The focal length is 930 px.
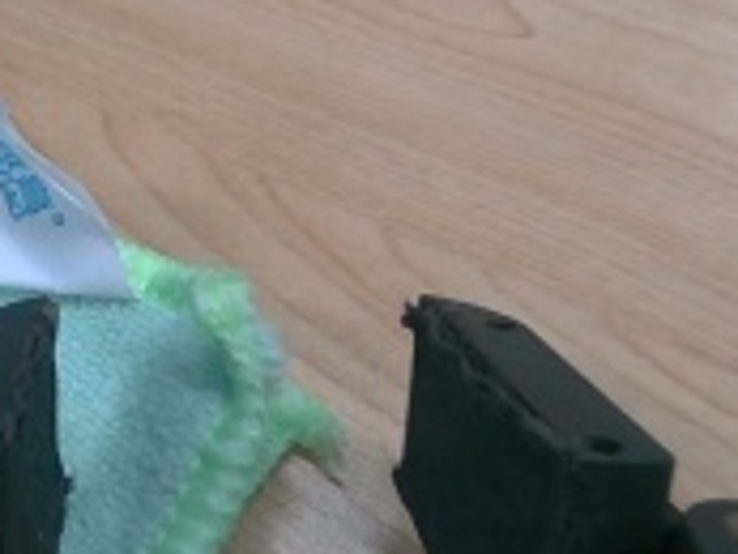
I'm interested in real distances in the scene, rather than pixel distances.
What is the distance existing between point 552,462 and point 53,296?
69 millimetres

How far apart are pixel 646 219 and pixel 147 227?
75 millimetres

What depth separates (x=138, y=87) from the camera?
0.161 metres

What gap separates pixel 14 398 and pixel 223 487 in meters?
0.032

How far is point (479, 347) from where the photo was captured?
8.9 centimetres

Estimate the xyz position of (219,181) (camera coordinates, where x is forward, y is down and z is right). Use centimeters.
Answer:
(15.0, -1.6, -2.4)

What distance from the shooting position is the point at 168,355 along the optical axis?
0.109m

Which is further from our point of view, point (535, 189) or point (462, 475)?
point (535, 189)

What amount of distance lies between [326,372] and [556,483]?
0.061 metres

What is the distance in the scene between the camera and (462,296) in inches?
5.51

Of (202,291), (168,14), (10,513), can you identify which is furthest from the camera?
(168,14)

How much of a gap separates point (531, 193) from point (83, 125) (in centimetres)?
7.4

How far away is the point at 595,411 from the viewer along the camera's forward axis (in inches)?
3.11

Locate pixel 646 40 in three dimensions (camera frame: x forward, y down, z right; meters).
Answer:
(0.171, -0.039, 0.045)

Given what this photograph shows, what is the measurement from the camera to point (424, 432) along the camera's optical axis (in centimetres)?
9.6

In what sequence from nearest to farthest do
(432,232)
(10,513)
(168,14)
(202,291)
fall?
(10,513), (202,291), (432,232), (168,14)

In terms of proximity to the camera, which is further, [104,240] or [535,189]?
[535,189]

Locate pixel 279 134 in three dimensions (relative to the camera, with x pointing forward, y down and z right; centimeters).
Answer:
(15.6, -2.4, -1.5)

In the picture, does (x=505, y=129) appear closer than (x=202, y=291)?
No

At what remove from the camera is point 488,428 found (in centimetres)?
8.3

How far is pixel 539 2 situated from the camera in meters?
0.176

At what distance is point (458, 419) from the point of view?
0.088 meters
